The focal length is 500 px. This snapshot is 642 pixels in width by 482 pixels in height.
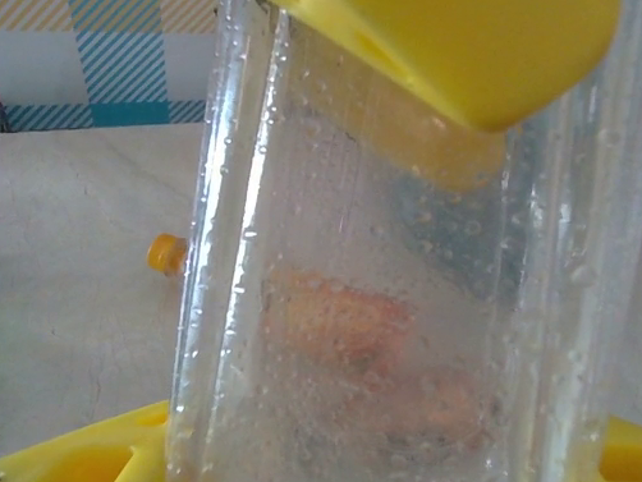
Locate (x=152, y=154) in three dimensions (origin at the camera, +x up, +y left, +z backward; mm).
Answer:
(91, 174, -530)

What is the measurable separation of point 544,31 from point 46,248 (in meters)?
0.46

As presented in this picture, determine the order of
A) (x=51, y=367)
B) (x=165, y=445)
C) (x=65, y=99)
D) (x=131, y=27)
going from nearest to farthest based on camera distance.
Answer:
(x=165, y=445) < (x=51, y=367) < (x=131, y=27) < (x=65, y=99)

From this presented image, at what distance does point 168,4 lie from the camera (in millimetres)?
536

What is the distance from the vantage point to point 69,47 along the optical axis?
0.54m

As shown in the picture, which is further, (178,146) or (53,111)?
(53,111)

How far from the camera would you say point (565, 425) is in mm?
62

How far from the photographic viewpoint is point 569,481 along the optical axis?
5.9 cm

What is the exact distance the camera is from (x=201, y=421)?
6.9 cm

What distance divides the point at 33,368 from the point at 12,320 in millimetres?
48

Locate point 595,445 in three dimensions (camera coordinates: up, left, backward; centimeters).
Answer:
(-2.6, -3.5, -6.2)

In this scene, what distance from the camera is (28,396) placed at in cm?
34.5

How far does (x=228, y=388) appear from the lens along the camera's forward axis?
0.07 m

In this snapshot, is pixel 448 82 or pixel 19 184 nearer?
pixel 448 82

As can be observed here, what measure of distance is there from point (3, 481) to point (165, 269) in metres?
0.34

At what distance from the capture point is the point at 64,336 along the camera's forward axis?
0.38m

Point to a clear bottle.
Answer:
(391,306)

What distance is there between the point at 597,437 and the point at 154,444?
0.06m
